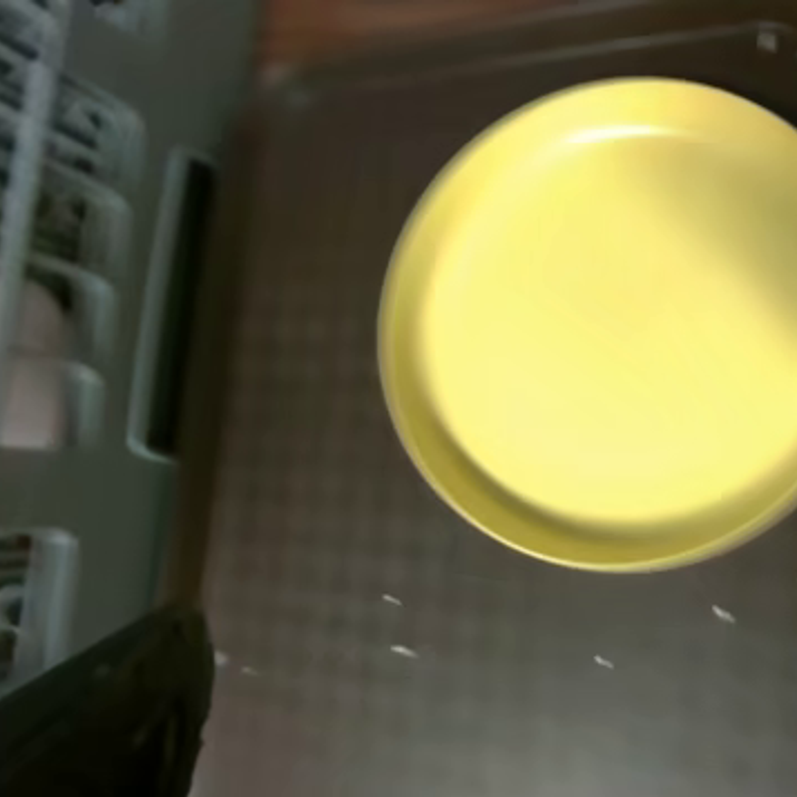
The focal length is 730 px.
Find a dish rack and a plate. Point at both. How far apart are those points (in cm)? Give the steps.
Dish rack: at (68, 143), depth ≈ 30.1 cm
Plate: at (632, 313), depth ≈ 28.3 cm
Gap across the image ≈ 24.4 cm
Depth gap = 30.1 - 28.3 = 1.8 cm
Total distance = √(gap across the image² + depth gap²) = √(24.4² + 1.8²) = 24.5 cm
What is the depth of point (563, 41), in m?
0.31
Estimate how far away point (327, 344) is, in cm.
33.5
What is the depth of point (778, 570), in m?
0.25
